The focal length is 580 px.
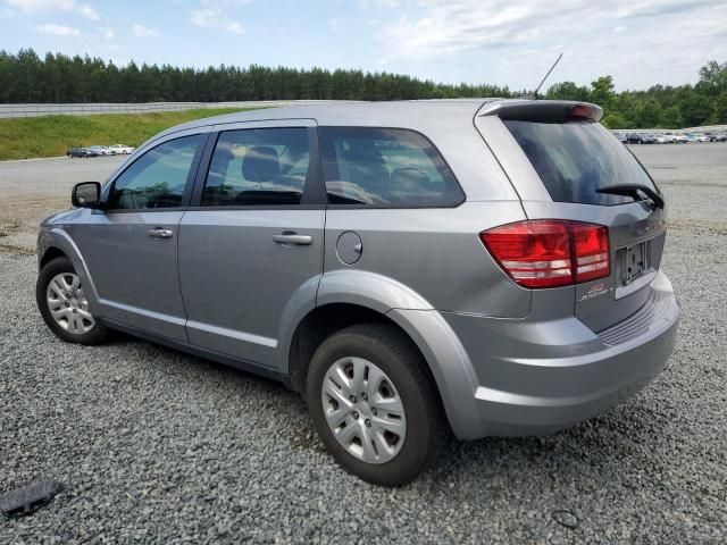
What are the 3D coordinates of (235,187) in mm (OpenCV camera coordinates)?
(-728, -482, 3311)

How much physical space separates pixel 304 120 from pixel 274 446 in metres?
1.74

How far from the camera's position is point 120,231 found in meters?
3.96

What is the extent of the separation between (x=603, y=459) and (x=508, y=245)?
141 cm

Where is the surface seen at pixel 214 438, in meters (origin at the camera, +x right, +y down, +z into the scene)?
(-0.82, 0.92, 3.20)

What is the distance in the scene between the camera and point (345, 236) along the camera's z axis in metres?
2.69

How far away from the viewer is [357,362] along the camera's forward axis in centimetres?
268

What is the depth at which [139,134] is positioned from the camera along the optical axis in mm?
72000

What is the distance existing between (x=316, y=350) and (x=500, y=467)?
1092mm

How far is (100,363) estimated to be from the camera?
429 centimetres

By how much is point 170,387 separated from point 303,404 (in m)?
0.95

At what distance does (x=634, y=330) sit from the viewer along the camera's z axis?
2.57 metres

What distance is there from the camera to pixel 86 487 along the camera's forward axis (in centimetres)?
275

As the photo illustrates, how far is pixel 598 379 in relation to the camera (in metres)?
2.32

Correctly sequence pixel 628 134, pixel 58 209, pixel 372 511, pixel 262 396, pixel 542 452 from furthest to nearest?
pixel 628 134
pixel 58 209
pixel 262 396
pixel 542 452
pixel 372 511

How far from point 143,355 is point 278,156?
221 cm

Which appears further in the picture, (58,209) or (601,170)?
(58,209)

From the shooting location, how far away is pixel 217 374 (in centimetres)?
410

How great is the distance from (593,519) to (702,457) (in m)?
0.88

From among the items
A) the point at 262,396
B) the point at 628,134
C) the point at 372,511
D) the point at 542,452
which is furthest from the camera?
the point at 628,134

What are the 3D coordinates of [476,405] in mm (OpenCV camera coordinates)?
(464, 548, 2389)

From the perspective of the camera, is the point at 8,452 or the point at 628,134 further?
the point at 628,134
